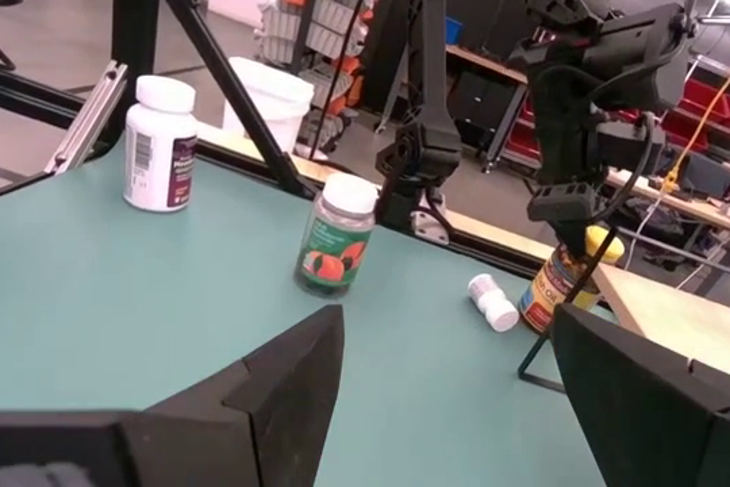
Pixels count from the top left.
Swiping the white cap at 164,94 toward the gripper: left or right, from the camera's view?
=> right
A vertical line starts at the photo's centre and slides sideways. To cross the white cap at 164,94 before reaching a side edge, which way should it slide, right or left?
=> left
